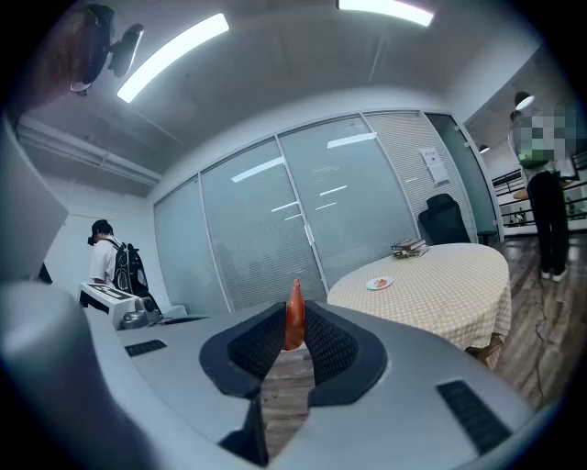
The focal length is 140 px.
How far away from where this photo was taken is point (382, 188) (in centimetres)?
124.1

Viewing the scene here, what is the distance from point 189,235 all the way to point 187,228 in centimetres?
10.1

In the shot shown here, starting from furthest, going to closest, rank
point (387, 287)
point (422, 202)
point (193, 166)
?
point (193, 166)
point (422, 202)
point (387, 287)

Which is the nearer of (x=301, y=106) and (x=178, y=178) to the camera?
(x=301, y=106)

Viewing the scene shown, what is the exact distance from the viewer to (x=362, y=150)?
1286 mm

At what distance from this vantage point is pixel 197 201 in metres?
1.490

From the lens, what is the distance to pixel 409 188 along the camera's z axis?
119.6cm

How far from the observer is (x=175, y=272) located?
4.866 feet

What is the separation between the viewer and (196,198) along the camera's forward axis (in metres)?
1.494

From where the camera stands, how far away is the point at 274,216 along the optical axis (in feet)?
4.463

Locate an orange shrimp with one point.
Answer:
(294, 315)

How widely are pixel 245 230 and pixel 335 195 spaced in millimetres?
976

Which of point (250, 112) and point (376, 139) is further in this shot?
point (250, 112)

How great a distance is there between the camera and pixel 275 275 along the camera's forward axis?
132.8 cm

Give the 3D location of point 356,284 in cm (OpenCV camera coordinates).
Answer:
(38.7, 31.4, 80.5)

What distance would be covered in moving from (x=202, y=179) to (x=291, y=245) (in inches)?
55.26

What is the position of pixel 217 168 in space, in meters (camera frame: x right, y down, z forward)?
(-0.943, -0.808, 1.480)

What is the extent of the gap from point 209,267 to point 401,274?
5.763 feet

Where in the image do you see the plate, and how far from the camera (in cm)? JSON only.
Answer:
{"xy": [378, 284], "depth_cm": 66.8}
